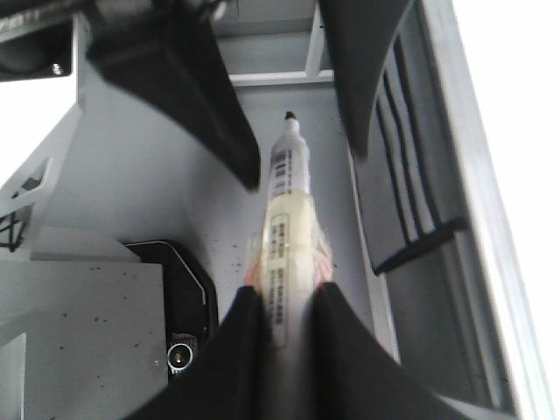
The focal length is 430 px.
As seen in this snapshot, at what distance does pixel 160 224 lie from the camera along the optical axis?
1.088m

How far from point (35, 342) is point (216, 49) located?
0.501 metres

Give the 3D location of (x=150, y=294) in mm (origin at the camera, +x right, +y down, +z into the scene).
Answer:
(-247, 175, 803)

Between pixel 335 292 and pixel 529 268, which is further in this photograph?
pixel 529 268

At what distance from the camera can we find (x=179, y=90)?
10.6cm

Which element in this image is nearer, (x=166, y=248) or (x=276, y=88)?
(x=166, y=248)

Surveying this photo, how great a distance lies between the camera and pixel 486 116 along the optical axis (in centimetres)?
27.6

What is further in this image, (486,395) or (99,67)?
(486,395)

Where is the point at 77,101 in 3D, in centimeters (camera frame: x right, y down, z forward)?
(-19.2, -9.3, 40.3)

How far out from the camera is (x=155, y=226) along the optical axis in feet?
3.560

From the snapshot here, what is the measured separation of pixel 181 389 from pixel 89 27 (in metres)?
0.093

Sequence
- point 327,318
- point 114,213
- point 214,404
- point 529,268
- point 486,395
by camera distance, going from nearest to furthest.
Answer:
point 214,404, point 327,318, point 529,268, point 486,395, point 114,213

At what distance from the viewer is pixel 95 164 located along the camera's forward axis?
113.2 cm

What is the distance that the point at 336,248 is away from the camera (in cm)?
108.5

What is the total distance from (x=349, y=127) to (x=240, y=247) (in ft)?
3.188

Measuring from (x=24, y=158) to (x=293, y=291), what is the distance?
0.377m

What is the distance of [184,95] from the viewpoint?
10.7 centimetres

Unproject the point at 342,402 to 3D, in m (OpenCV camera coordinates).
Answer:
(0.010, 0.033, 0.071)

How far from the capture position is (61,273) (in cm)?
57.8

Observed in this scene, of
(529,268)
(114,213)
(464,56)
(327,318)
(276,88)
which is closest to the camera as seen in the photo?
(327,318)

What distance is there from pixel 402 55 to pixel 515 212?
0.259 meters

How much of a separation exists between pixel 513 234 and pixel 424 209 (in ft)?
0.584

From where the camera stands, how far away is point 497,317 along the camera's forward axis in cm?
25.2
